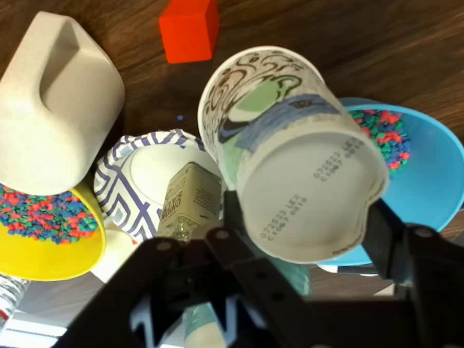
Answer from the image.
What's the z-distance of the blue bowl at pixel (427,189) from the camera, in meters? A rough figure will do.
I'd say 0.33 m.
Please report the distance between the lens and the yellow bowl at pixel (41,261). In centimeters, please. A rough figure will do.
Roughly 42 cm.
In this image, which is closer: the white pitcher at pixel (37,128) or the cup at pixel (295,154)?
That's the cup.
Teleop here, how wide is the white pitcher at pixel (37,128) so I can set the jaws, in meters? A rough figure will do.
Best guess: 0.08 m.
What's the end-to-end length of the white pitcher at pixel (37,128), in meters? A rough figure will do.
I'd put the white pitcher at pixel (37,128) at 0.12 m.
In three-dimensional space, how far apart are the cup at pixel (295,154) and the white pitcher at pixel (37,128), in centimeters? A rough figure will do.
It's about 17 cm.
